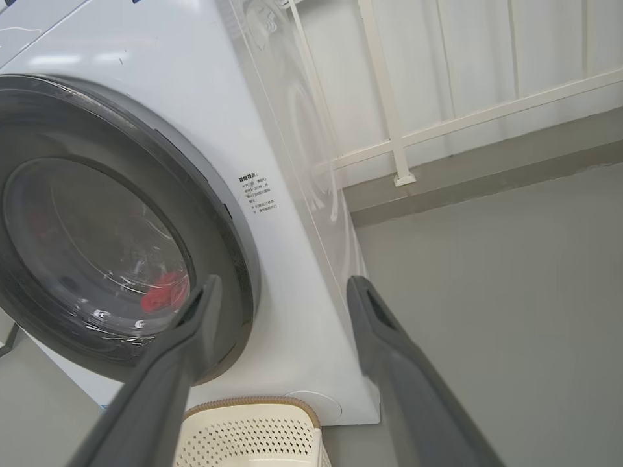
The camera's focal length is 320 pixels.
Is point (545, 423) nearer the camera than point (111, 143), or is it the reverse?
point (111, 143)

the depth at point (222, 99)?
approximately 302 millimeters

Estimate the camera's range to point (32, 161).
approximately 336 millimeters

Point (473, 359) or point (304, 328), farther from camera?
point (473, 359)

How far does the camera sit from point (402, 114)?
approximately 1118 millimeters

How far apart, point to point, are point (304, 328) and point (111, 143)?
approximately 328 millimeters

How long would a straight line from point (32, 161) to point (222, 99) be?
approximately 253 millimeters

